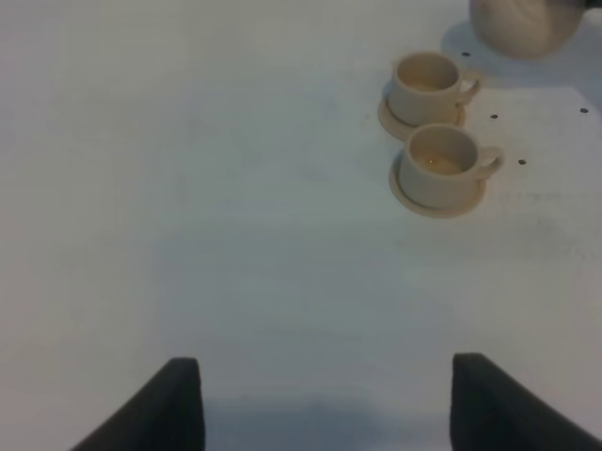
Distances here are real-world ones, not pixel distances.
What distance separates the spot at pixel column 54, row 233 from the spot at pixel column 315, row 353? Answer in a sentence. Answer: The distance from the spot at pixel column 54, row 233 to the spot at pixel column 315, row 353 is 20.1 centimeters.
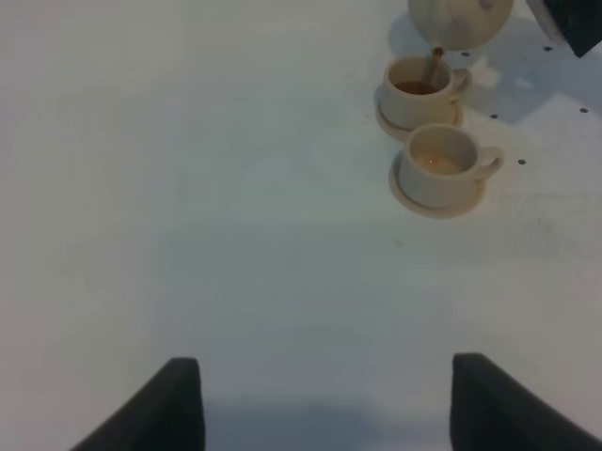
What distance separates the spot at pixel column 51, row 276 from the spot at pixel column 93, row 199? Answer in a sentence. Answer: The distance from the spot at pixel column 51, row 276 to the spot at pixel column 93, row 199 is 6.5 centimeters.
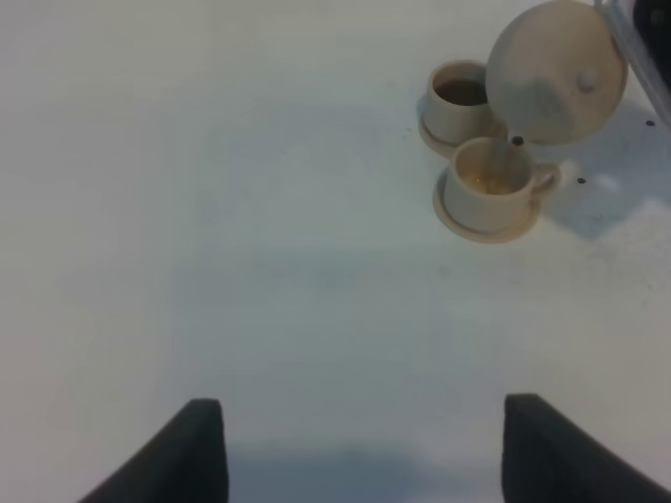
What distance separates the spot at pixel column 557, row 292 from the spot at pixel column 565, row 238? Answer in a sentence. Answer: The distance from the spot at pixel column 557, row 292 to the spot at pixel column 565, row 238 is 4.2 centimeters.
